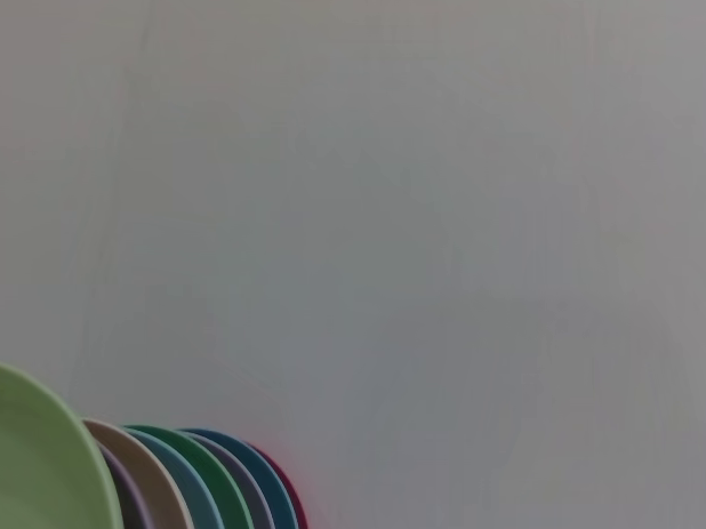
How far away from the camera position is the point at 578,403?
515 millimetres

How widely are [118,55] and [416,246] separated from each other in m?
0.387

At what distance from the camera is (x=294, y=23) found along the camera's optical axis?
2.204 ft

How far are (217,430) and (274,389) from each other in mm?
60

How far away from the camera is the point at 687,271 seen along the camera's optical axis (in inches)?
20.21

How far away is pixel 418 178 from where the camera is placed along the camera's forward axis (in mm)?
595

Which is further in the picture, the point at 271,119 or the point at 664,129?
the point at 271,119

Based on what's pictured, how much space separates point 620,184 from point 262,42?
36.1cm

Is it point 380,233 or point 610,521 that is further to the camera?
point 380,233

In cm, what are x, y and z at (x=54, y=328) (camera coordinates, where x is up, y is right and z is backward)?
(-6.1, -28.5, -66.9)

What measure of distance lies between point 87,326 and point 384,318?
290 millimetres

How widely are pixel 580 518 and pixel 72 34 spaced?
678 millimetres

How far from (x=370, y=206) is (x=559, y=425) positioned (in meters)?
0.236

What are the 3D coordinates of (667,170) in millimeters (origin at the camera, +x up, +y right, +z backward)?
(72, 242, -533)

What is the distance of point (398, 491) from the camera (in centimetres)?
53.6

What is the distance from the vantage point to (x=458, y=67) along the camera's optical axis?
608mm

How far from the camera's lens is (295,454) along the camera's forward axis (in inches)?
22.35

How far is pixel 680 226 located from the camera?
0.521m

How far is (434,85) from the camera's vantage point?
611 millimetres

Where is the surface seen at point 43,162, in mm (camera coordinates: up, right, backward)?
(105, -317, -722)
